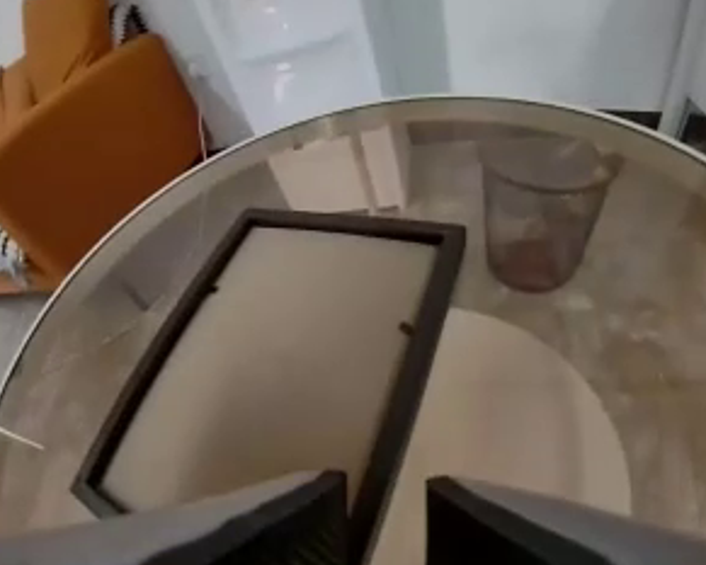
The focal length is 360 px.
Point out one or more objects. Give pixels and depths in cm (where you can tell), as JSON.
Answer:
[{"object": "mesh waste basket", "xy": [542, 214]}, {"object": "orange chair", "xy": [69, 134], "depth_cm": 70.4}]

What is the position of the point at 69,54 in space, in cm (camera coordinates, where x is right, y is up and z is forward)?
(-78.6, 62.9, 79.0)

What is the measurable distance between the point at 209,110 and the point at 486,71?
0.855 m

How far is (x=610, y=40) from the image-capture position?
71.7 centimetres

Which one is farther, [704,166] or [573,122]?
[573,122]

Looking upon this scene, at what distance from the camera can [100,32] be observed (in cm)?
79.8

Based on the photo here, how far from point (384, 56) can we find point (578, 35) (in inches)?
20.50

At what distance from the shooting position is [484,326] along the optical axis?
440mm

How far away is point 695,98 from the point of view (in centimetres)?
67.1

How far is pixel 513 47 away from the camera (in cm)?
80.8

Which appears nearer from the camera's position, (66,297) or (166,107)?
(66,297)

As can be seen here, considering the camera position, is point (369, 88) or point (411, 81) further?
point (411, 81)

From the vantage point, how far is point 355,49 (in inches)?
24.09

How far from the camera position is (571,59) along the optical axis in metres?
0.789

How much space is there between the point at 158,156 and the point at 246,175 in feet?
2.647

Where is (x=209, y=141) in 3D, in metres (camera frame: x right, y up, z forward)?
(-0.501, 0.491, 1.209)

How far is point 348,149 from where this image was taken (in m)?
0.365

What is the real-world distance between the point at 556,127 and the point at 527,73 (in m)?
0.773
